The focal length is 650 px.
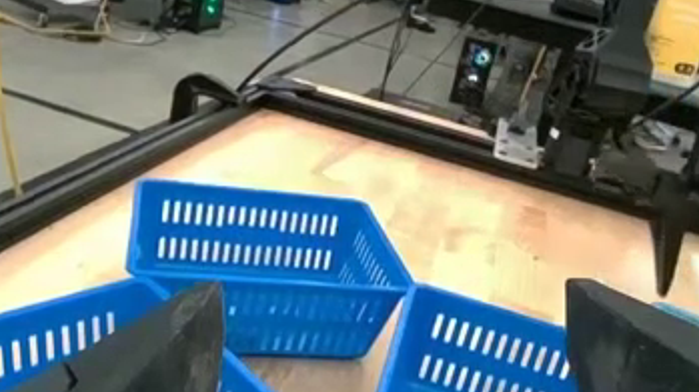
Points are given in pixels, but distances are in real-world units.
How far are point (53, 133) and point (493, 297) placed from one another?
8.484ft

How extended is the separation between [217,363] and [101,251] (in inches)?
14.31

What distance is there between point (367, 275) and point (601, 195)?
42.4 cm

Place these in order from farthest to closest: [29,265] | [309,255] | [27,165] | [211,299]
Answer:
[27,165], [309,255], [29,265], [211,299]

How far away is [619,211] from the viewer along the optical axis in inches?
28.79

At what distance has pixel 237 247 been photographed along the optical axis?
440 mm

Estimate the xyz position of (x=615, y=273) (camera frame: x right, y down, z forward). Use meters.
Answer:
(0.234, 0.068, 0.580)

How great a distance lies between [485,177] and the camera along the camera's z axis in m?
0.744

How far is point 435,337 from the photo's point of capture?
1.189 feet

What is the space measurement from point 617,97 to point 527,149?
138 millimetres

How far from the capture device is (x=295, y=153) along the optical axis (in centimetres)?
68.5

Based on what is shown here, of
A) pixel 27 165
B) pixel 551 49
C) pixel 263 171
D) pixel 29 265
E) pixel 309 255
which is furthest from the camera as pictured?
pixel 27 165

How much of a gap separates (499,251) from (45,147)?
7.767 feet

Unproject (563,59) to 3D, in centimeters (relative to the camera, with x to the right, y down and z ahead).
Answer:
(24.1, -15.5, 73.7)

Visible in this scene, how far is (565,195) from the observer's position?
2.434 ft

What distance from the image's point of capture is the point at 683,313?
1.762 ft

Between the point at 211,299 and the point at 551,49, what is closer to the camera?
the point at 211,299

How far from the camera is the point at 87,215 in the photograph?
0.471 metres

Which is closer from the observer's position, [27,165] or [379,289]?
[379,289]

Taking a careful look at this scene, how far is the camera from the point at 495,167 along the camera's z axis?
0.752m

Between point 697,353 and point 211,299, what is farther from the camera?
point 211,299

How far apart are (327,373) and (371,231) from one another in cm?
10.0

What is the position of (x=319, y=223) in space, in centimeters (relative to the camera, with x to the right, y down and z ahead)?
(-2.1, 1.9, 45.0)
